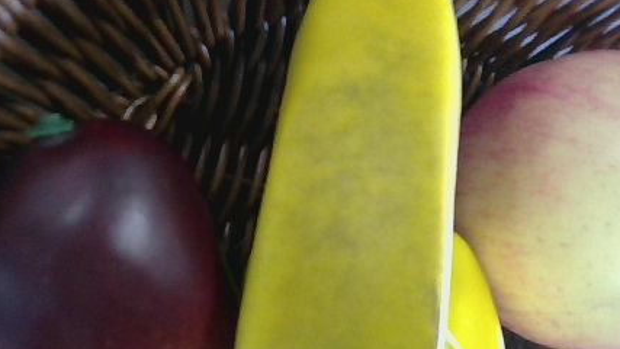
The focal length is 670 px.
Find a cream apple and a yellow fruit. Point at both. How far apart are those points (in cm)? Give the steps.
Cream apple: pixel (585, 197), depth ~ 15.4 cm
Yellow fruit: pixel (340, 338), depth ~ 11.3 cm
Offset across the image ~ 6.7 cm
Depth offset = 15.4 - 11.3 = 4.1 cm
Total distance = sqrt(offset across the image**2 + depth offset**2) = sqrt(6.7**2 + 4.1**2) = 7.9 cm
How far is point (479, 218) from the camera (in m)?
0.173
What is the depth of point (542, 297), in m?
0.167
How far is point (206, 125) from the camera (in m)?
0.181
